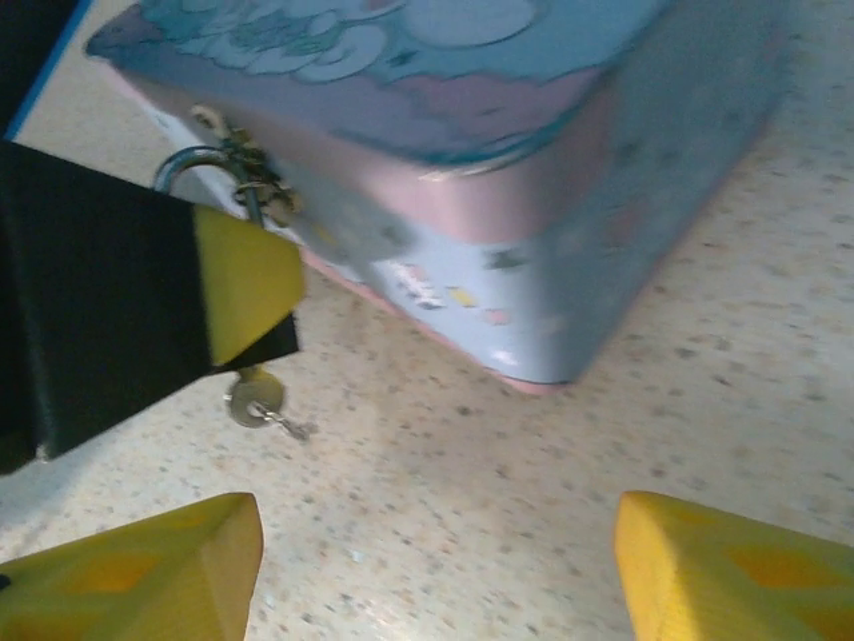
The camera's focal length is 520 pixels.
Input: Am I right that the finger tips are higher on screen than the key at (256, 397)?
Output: No.
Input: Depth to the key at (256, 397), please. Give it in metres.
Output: That's 0.159 metres.
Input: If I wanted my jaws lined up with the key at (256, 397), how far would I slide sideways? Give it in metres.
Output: Roughly 0.054 metres to the left for the key at (256, 397).
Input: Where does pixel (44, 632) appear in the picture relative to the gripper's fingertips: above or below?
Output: In the picture, pixel (44, 632) is below the gripper's fingertips.
